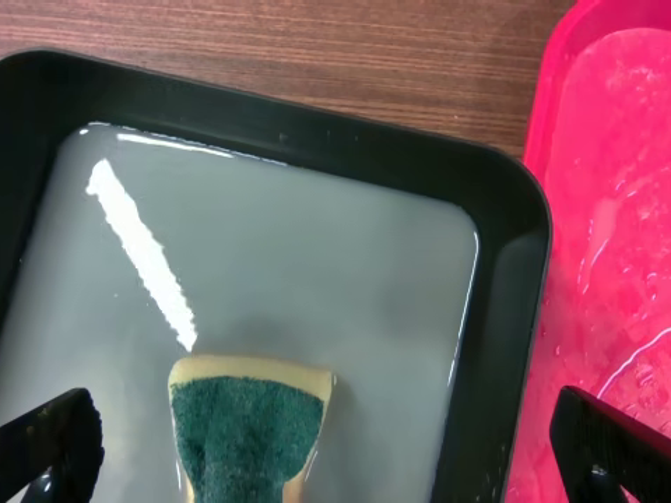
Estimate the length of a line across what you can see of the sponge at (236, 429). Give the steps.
Actual span ≈ 4.5 cm
Edges: (175, 429), (319, 429)
Span in the image = 319 - 175 = 144 px
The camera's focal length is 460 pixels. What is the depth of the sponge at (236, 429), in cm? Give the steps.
Depth = focal length × actual span / span in the image = 460 × 4.5 / 144 = 14.4 cm
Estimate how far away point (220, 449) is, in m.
0.14
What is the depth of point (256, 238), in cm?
17.4
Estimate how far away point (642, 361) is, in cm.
16.8
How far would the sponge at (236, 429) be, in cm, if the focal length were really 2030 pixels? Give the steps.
Depth = focal length × actual span / span in the image = 2030 × 4.5 / 144 = 63.4 cm
